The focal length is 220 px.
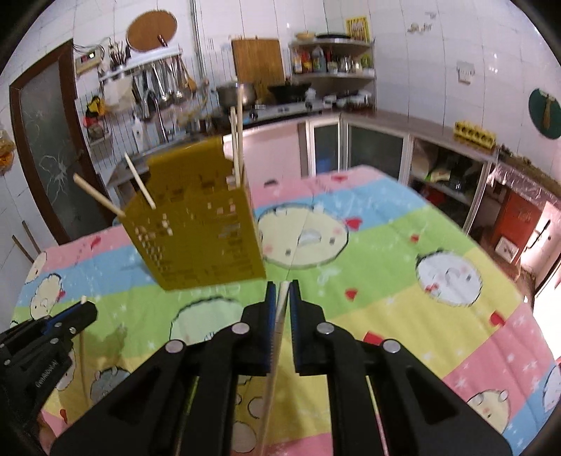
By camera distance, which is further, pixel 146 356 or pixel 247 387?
pixel 146 356

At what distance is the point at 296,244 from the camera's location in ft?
0.997

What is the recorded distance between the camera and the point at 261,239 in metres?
0.320

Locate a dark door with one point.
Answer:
[52, 154]

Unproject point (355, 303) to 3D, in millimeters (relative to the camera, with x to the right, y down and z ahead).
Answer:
(81, 79, 217)

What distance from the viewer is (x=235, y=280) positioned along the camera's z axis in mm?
268

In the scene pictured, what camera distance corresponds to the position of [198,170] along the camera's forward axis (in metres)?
0.255

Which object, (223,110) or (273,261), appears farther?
(223,110)

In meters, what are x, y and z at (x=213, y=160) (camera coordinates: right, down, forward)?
(-0.085, -0.087, 0.251)

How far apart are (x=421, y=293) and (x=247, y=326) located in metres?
0.219

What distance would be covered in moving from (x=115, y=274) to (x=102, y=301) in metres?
0.059

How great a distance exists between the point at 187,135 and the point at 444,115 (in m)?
1.885

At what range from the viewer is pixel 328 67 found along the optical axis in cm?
143.8

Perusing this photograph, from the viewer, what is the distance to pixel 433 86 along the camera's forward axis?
3.419ft

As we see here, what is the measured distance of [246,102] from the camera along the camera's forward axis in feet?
3.699

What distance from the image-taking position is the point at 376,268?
247 mm

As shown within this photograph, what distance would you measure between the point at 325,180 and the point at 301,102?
43.16 inches

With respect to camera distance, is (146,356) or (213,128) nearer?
(146,356)
